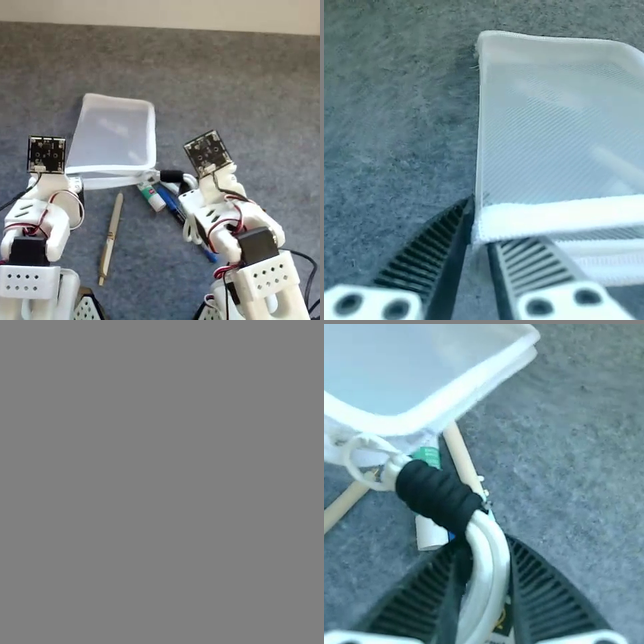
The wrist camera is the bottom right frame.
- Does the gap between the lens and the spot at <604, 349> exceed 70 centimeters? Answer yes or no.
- no
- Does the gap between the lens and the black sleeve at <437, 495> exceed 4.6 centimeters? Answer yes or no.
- yes
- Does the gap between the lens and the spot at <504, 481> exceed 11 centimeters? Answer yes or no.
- yes
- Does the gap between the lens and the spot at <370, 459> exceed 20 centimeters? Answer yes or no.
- no
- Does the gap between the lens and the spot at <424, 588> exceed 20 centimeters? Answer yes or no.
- no
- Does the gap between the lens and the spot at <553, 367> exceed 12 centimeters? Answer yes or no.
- yes
